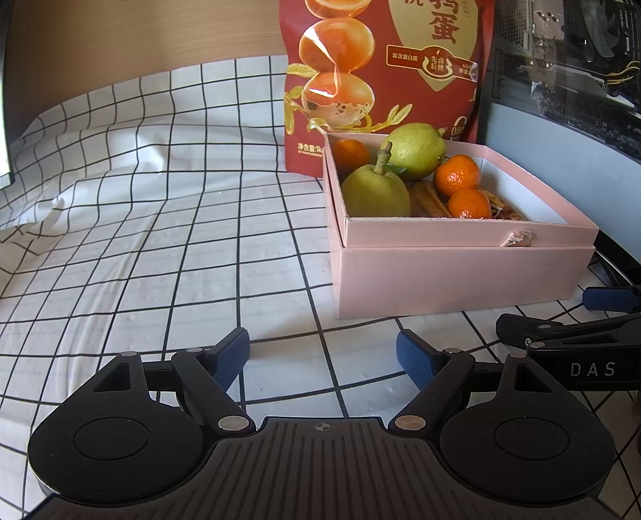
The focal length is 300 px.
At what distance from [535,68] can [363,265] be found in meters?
0.411

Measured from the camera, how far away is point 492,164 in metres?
0.292

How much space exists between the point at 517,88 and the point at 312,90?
310mm

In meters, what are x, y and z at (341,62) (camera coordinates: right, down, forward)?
(0.023, -0.225, 0.277)

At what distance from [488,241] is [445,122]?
0.224 m

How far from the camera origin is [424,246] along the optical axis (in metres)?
0.151

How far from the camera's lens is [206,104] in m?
0.356

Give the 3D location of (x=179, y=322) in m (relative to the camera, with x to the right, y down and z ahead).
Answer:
(-0.091, 0.037, 0.175)

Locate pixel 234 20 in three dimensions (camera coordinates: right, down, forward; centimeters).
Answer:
(-11.8, -33.5, 29.3)

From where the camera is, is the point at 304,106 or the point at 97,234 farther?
the point at 304,106

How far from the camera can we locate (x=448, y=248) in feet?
0.495

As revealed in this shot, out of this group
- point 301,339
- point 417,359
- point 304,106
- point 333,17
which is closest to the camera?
point 417,359

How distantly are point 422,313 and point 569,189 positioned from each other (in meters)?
0.240

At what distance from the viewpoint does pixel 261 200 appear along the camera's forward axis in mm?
318

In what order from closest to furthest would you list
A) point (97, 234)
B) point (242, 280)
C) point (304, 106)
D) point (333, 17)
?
point (242, 280) < point (333, 17) < point (97, 234) < point (304, 106)

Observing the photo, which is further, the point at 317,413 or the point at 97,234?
the point at 97,234

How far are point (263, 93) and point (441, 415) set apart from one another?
1.387ft

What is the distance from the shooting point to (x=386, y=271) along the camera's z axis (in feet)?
0.521

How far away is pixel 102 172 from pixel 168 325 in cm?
28.6

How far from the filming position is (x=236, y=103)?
1.198 feet

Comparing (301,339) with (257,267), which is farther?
(257,267)

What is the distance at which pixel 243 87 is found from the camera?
35.2 centimetres

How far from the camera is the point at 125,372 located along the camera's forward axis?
78 mm
